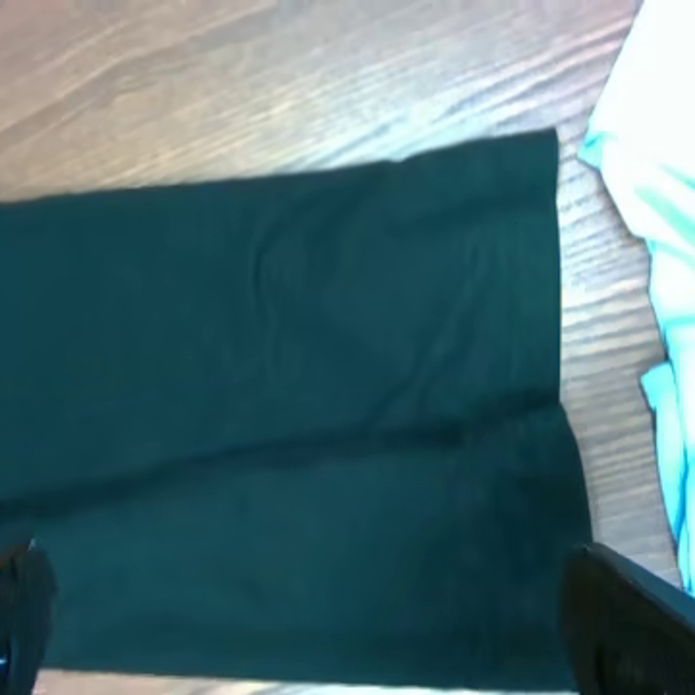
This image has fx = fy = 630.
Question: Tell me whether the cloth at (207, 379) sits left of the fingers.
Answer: yes

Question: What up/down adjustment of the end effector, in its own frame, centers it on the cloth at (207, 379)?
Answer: Go 103 mm down.

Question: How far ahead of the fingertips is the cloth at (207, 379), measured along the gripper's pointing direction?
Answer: That'd be 260 mm.

